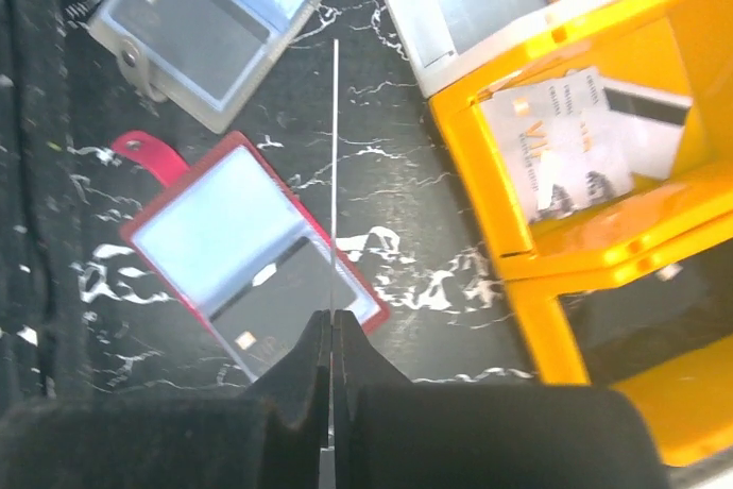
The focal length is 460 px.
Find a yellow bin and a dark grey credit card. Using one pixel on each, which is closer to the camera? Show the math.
Yellow bin: pixel (483, 181), depth ≈ 26.7 cm
Dark grey credit card: pixel (273, 310), depth ≈ 30.0 cm
Compare the depths: 26.7 < 30.0
Answer: yellow bin
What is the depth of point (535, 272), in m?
0.264
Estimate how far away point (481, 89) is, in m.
0.246
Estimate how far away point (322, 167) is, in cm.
30.4
